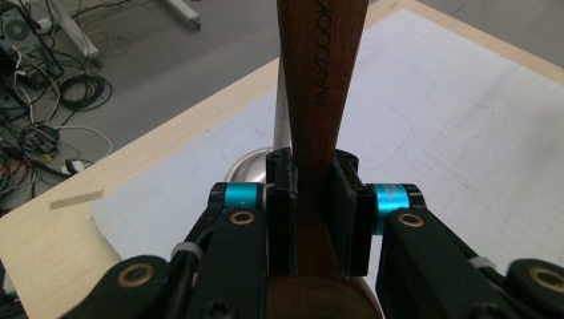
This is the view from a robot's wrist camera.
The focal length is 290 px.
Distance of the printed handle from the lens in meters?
0.080 m

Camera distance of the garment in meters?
not in frame

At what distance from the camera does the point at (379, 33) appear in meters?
0.642 m

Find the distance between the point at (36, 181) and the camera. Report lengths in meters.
1.053 m

